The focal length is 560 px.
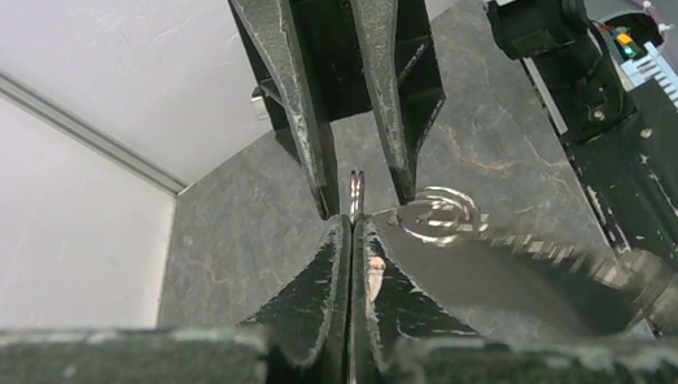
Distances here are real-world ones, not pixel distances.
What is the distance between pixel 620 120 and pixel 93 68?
0.818 m

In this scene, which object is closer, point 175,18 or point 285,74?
point 285,74

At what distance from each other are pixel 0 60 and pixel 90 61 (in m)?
0.141

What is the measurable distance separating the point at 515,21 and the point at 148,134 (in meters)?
0.756

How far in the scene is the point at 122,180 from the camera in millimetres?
1086

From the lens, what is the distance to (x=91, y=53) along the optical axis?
932 mm

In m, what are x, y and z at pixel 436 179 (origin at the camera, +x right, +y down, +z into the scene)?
(0.123, -0.016, 0.704)

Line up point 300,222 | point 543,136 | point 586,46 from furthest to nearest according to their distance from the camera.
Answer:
point 300,222, point 543,136, point 586,46

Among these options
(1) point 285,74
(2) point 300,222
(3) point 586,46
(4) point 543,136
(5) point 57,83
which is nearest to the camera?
(1) point 285,74

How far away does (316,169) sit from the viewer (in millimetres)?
161

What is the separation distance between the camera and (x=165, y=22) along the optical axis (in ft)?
2.941

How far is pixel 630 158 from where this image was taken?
0.543 metres

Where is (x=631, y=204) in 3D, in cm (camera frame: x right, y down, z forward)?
(28.0, 1.2, 52.3)

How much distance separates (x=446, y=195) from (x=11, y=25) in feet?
2.390

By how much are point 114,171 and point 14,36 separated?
29.2cm

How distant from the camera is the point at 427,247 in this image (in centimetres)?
66.1

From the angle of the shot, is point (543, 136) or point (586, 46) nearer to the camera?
point (586, 46)

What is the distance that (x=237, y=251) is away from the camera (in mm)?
907

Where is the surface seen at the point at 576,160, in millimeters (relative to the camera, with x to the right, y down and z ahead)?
(253, -34, 585)

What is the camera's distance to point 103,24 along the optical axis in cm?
89.2

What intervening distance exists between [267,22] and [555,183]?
485 mm

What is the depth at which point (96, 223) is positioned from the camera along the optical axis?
3.263 ft

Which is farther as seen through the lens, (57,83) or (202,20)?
(57,83)
